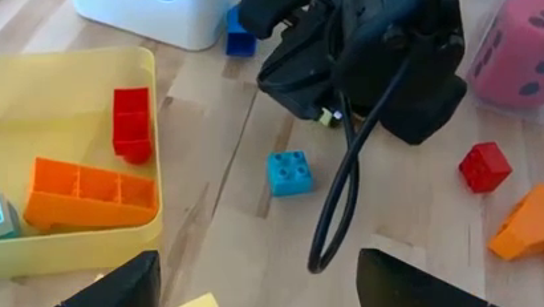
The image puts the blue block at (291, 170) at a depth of 37.1 cm.
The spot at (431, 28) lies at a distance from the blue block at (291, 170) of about 17.7 cm.
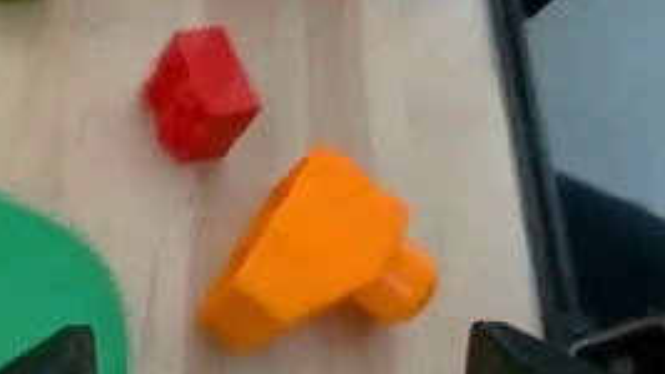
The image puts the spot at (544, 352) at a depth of 9.9 cm.
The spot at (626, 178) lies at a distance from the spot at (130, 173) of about 180.2 cm.
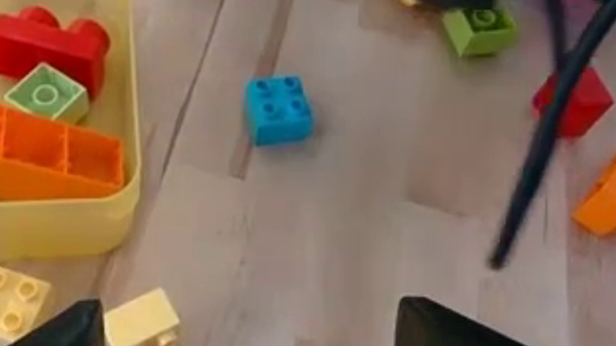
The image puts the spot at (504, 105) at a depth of 42.0 cm.
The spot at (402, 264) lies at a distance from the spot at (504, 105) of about 13.5 cm.
